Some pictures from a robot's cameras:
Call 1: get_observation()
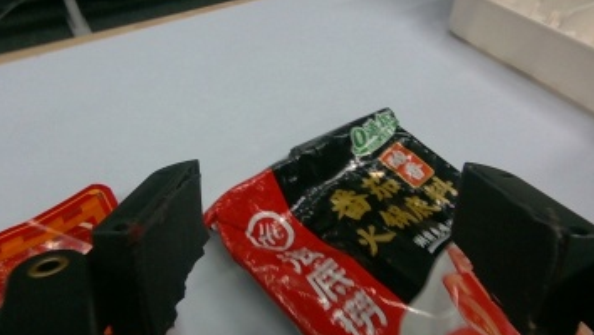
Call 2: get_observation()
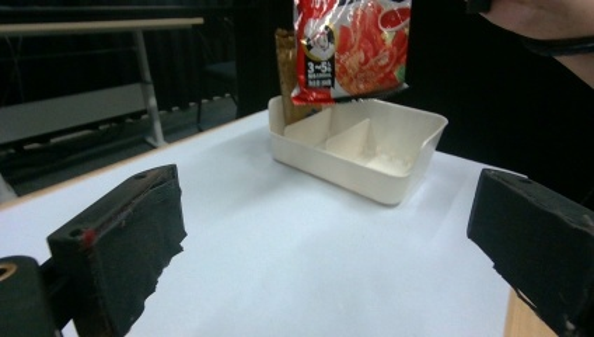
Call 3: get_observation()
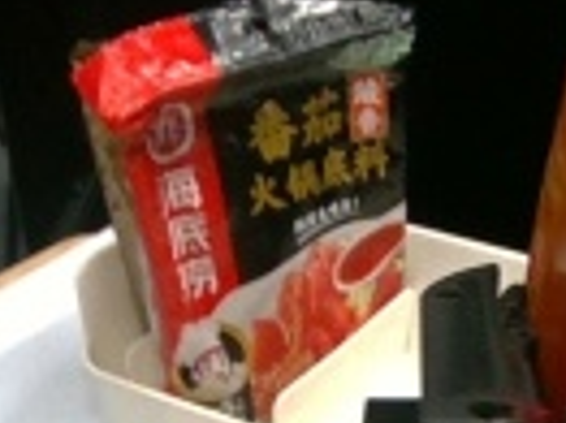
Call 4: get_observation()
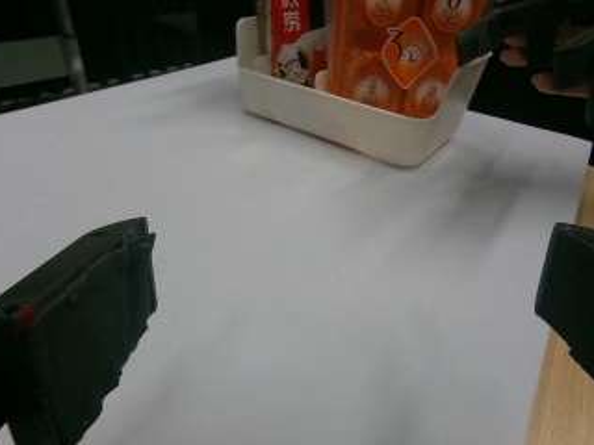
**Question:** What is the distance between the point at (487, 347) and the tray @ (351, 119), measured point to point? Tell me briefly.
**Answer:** 22.9 centimeters

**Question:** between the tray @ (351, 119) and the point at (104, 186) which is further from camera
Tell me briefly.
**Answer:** The tray @ (351, 119) is farther.

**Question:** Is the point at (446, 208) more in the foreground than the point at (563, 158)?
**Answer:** yes

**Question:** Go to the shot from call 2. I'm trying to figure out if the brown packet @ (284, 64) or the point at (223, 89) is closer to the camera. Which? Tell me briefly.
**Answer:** The closer one is the brown packet @ (284, 64).

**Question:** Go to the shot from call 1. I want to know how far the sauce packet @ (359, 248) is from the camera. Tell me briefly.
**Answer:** Looks like 18.4 centimeters.

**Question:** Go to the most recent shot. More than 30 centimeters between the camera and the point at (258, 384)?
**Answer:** no

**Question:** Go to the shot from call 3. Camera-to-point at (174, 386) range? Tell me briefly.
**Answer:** Its depth is about 42.7 centimeters.

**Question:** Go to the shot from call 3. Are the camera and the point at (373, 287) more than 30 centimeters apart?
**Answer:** yes

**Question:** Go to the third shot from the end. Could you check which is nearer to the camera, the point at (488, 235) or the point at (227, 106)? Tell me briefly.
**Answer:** The closer one is the point at (488, 235).

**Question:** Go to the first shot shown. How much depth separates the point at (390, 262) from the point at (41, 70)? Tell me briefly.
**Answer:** My estimate is 12.6 centimeters.

